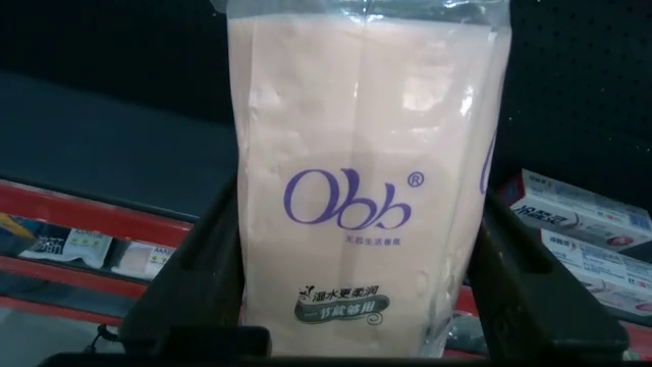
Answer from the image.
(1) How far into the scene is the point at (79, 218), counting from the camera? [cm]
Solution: 36.4 cm.
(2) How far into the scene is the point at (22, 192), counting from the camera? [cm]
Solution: 34.8 cm.
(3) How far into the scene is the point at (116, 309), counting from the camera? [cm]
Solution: 101.0 cm.
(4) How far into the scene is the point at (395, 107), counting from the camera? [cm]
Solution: 7.1 cm.
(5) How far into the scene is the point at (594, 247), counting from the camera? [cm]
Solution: 40.9 cm.
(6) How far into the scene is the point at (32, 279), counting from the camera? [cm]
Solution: 99.4 cm.
